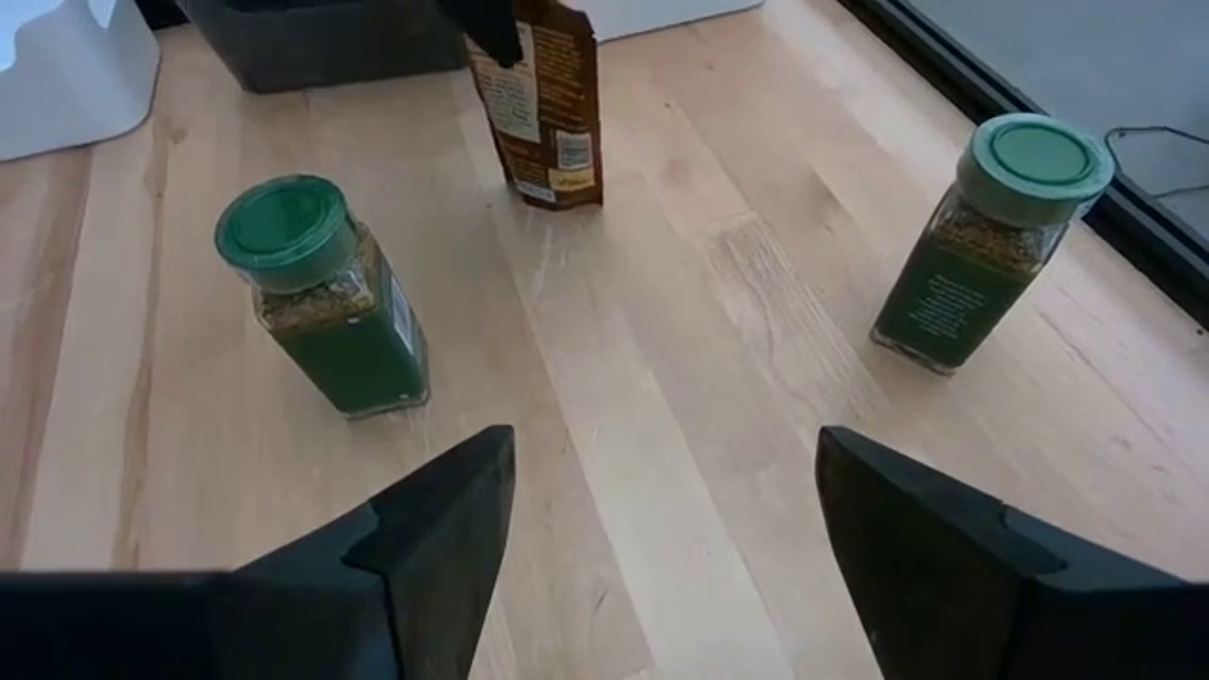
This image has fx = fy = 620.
Viewed from the camera, which direction does the orange-brown packet near x=539, y=95 move if it trades places with the green-lidded spice jar near x=1034, y=169: right or left? Right.
If the green-lidded spice jar near x=1034, y=169 were pushed sideways toward the image's middle, would it go right or left? Left.
Assuming the green-lidded spice jar near x=1034, y=169 and the orange-brown packet near x=539, y=95 were identical in real size, which would cover fewer pixels, the orange-brown packet near x=539, y=95 or the green-lidded spice jar near x=1034, y=169? The orange-brown packet.
